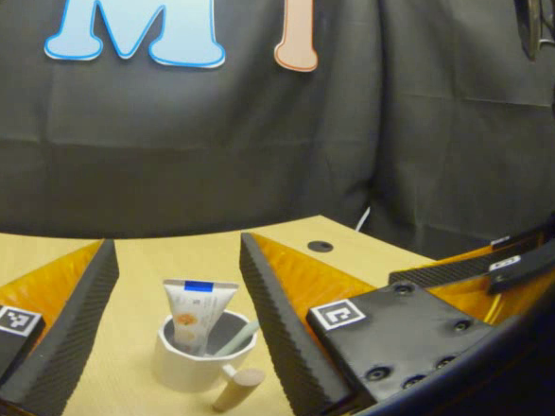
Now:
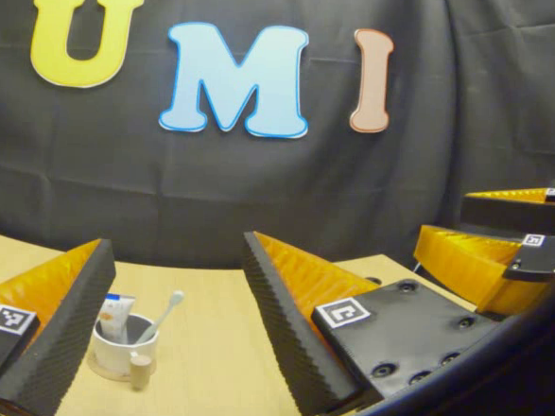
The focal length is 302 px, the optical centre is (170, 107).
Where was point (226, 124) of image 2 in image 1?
[126, 50]
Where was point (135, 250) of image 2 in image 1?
[22, 213]
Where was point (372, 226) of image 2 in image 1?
[303, 183]
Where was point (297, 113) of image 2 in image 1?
[212, 39]
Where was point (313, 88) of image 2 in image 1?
[230, 14]
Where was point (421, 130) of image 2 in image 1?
[348, 77]
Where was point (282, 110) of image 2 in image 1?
[194, 34]
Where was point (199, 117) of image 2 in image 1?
[92, 42]
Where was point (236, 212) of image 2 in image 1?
[143, 162]
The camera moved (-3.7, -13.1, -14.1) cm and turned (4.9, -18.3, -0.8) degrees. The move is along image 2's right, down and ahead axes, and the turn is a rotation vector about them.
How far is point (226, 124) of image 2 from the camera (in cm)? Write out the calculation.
Match in image 1: (126, 50)
Lens distortion: too large to triangulate
Depth ~ 81.3 cm
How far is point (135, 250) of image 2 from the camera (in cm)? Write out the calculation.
Match in image 1: (22, 213)
Lens distortion: too large to triangulate
Depth ~ 76.2 cm
